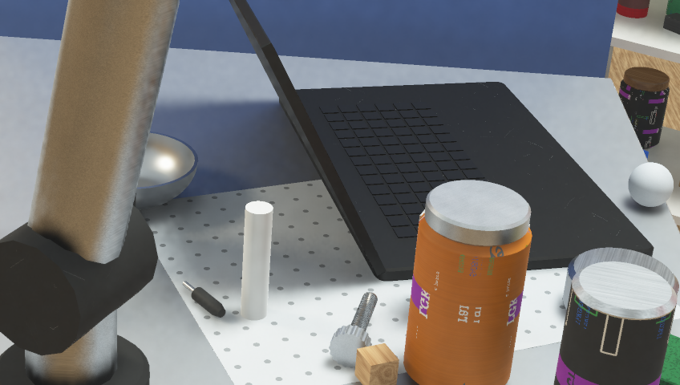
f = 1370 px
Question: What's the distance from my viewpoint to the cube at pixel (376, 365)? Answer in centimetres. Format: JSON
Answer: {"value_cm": 93.9}

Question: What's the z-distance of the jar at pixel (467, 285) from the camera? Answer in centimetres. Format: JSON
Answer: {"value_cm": 89.8}

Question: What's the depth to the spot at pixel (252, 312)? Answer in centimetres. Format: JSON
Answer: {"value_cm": 101.4}

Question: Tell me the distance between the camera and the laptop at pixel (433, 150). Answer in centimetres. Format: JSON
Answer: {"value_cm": 127.2}

